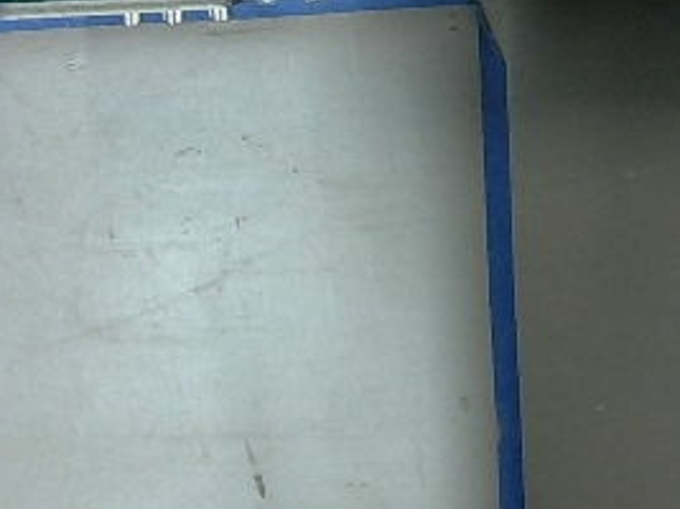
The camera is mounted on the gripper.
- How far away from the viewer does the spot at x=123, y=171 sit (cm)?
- Looks like 45.7 cm.
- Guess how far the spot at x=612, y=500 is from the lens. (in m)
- I'd estimate 0.484 m.
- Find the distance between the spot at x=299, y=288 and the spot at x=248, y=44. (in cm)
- It's about 9.7 cm.
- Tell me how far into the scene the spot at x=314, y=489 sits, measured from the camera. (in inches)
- Somewhere near 19.3 in.
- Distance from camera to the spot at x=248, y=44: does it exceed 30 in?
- nope
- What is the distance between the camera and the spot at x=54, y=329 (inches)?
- It's roughly 18.8 in from the lens.
